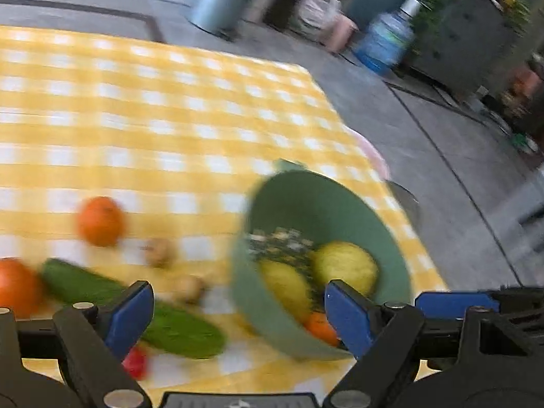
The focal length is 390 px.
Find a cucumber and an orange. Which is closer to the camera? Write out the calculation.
Cucumber: at (178, 332), depth ≈ 27.4 cm
Orange: at (100, 220), depth ≈ 31.1 cm
Comparison: 27.4 < 31.1
Closer: cucumber
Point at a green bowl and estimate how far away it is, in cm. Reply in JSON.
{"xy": [298, 199], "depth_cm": 40.1}
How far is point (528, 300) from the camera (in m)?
0.176
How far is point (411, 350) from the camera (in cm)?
7.6
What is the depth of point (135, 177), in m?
0.389
